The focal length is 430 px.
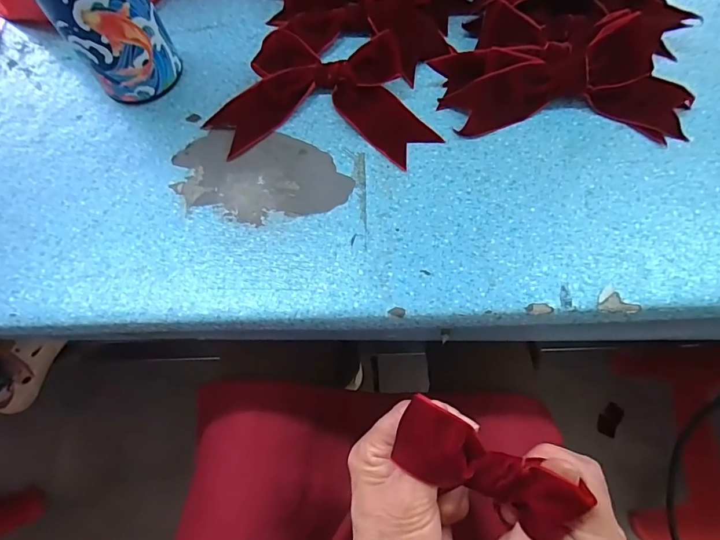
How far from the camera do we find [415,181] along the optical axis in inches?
11.47

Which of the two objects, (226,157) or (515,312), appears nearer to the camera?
(515,312)

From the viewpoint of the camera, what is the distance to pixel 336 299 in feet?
0.858

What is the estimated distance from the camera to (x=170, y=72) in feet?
1.055

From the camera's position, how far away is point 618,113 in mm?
299

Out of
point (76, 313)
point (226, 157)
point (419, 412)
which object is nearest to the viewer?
point (419, 412)

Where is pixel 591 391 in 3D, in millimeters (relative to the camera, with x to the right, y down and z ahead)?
(505, 266, 928)

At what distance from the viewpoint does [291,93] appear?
0.319 metres

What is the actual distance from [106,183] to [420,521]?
294mm

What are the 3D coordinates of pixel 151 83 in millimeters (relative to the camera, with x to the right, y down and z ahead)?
(-155, -138, 316)

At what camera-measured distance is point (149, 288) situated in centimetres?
26.8

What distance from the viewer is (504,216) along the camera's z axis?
27.7 cm

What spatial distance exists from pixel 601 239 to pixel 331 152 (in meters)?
0.187

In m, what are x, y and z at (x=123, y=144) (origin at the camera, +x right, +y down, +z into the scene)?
(-0.174, -0.092, 0.312)

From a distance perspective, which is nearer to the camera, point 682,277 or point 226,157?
point 682,277

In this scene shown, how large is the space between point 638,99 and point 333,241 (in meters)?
0.233

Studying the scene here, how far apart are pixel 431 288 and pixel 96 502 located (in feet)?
3.537

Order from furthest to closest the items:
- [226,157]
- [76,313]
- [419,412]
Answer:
1. [226,157]
2. [76,313]
3. [419,412]

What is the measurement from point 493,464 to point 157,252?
240 mm

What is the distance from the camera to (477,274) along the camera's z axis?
0.264 metres

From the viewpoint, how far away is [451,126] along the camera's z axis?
1.004ft

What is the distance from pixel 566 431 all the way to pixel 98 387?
1057mm

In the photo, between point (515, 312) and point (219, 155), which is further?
point (219, 155)
